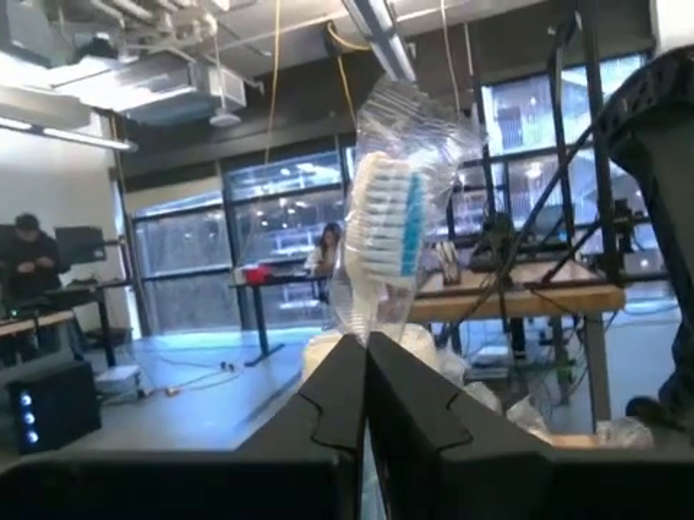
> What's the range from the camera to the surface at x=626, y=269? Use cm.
Maybe 177.7 cm.
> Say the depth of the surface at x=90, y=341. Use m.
The camera is 4.171 m from the surface at x=90, y=341.
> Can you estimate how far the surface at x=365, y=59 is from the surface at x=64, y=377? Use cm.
Somewhere around 361.2 cm.
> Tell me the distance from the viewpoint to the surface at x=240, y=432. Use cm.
Approximately 274.2 cm.
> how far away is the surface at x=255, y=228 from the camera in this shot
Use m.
Estimated at 4.847 m.
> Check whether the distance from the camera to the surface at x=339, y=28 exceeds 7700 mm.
No.
